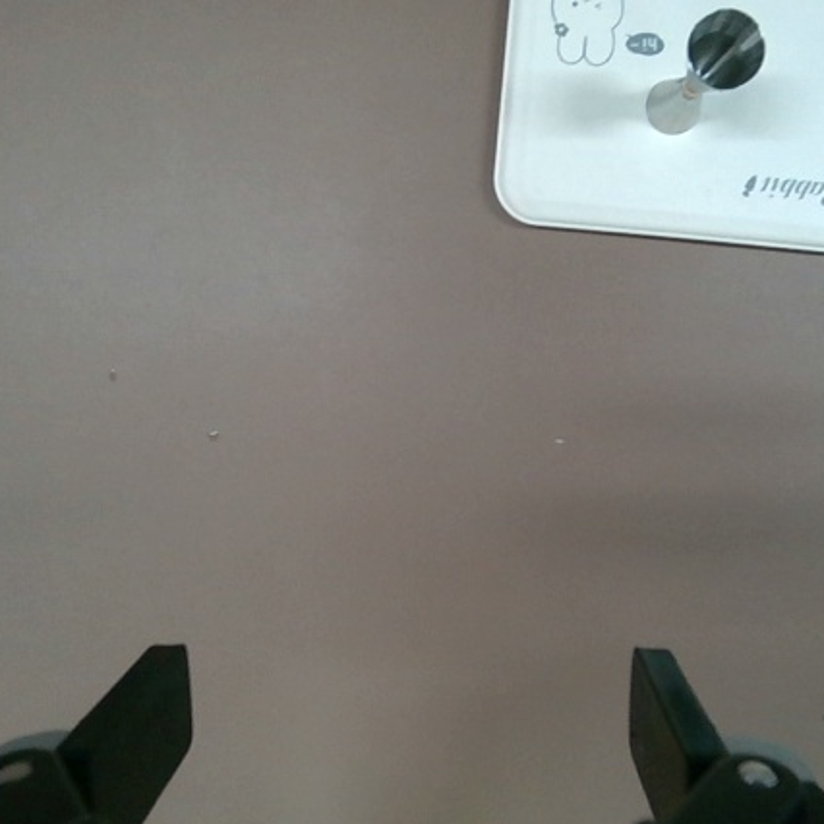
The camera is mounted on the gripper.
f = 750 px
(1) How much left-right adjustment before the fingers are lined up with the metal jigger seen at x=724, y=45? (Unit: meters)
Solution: 0.169m to the right
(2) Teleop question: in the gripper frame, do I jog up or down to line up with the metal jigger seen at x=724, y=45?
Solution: Up
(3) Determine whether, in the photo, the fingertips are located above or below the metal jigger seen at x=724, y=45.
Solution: Below
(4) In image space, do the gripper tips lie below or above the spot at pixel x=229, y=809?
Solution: Above
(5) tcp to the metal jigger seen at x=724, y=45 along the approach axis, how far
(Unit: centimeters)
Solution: Approx. 30.3cm
